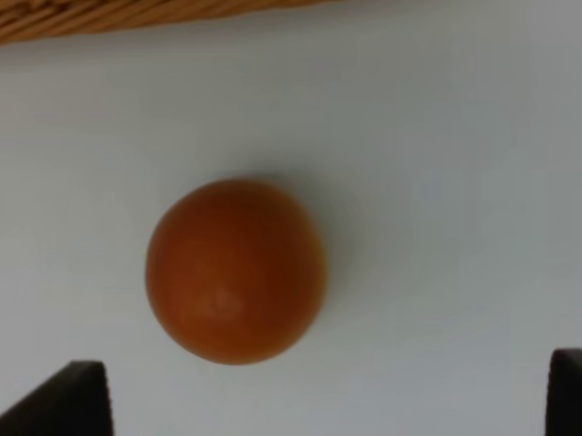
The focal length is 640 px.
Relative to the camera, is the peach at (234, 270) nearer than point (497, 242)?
yes
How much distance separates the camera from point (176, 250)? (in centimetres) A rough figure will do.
~22 centimetres
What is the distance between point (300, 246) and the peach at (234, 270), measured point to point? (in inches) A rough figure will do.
~1 inch
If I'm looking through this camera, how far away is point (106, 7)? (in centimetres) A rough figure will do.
~21 centimetres
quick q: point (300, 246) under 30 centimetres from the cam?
yes
